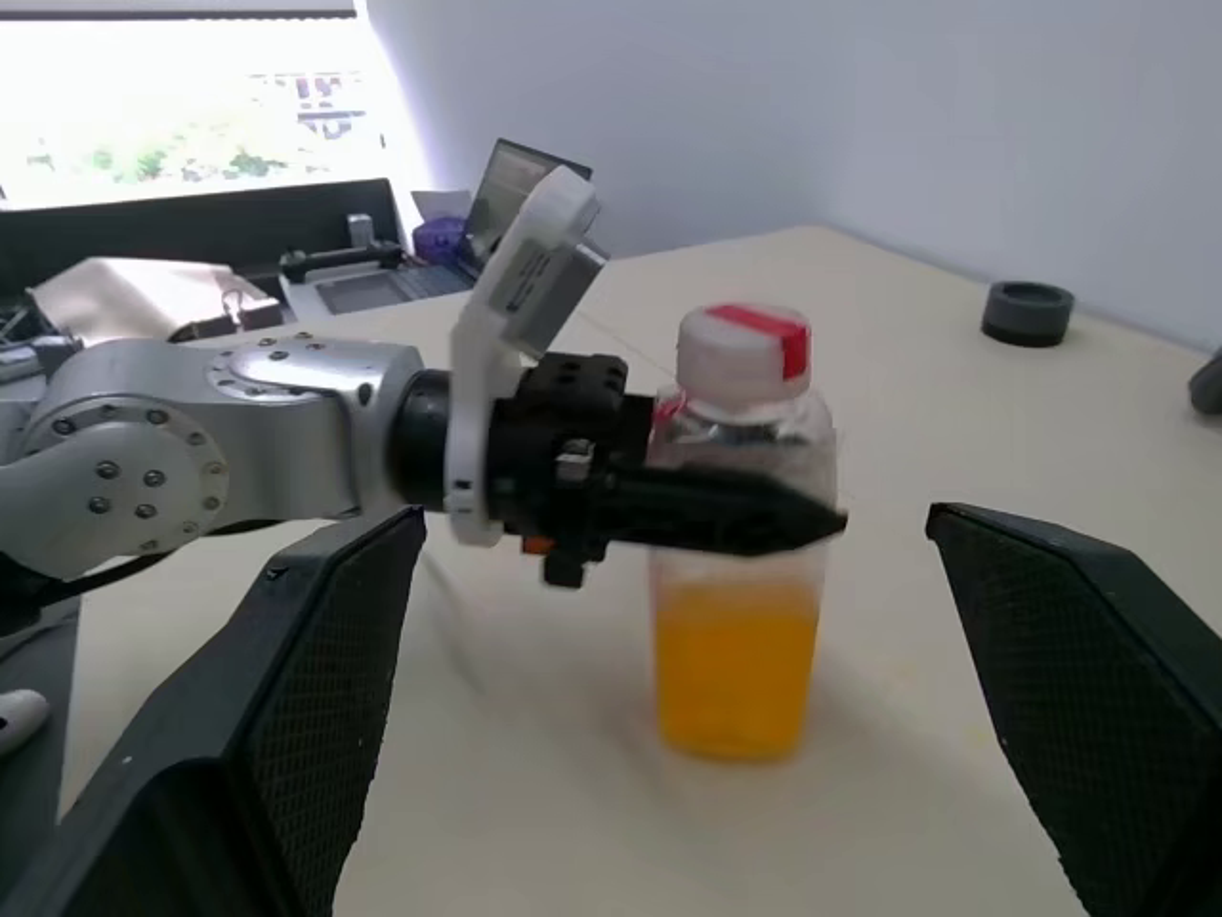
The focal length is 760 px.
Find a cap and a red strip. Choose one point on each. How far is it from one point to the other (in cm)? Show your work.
Cap: pixel (745, 354), depth ~ 20.1 cm
Red strip: pixel (791, 333), depth ~ 20.2 cm
Gap across the image ~ 1.4 cm
Depth gap = 20.2 - 20.1 = 0.1 cm
Total distance = sqrt(gap across the image**2 + depth gap**2) = sqrt(1.4**2 + 0.1**2) = 1.4 cm
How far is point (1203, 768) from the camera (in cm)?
5.8
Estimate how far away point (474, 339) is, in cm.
22.1
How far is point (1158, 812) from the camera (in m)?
0.062
